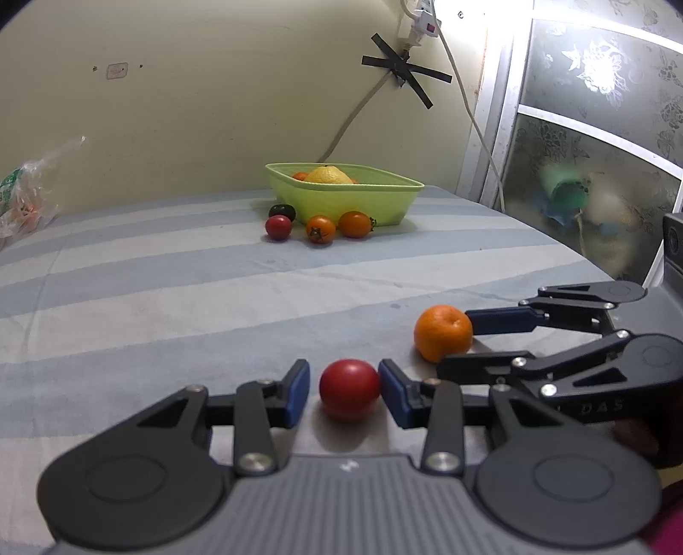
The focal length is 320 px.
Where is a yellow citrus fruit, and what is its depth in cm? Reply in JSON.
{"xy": [329, 175], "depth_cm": 35.1}
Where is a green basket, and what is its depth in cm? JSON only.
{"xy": [354, 200], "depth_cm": 33.8}
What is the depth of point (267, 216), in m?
0.380
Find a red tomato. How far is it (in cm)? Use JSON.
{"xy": [349, 389], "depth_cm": 13.6}
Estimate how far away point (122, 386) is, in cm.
13.9
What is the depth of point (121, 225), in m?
0.320
